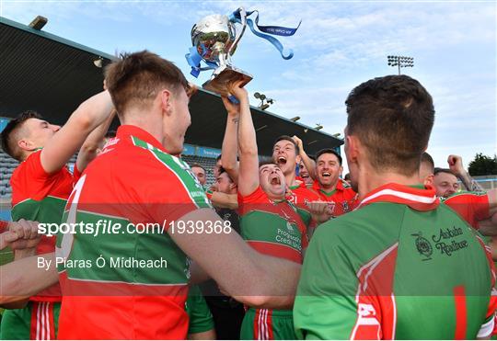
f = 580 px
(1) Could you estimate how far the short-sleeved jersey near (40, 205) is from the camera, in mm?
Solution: 2398
